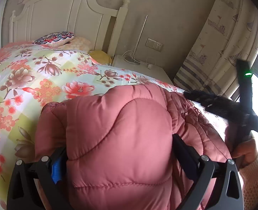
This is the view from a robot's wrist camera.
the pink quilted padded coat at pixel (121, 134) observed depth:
90 mm
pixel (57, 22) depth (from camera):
672 mm
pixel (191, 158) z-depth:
70 mm
